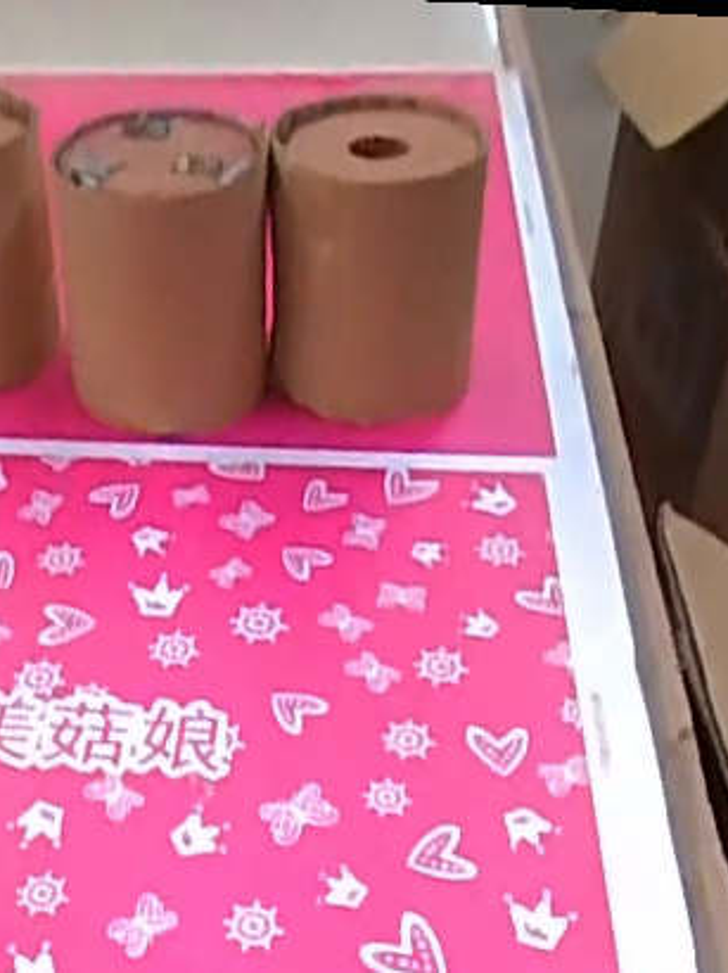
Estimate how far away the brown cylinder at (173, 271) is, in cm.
54.7
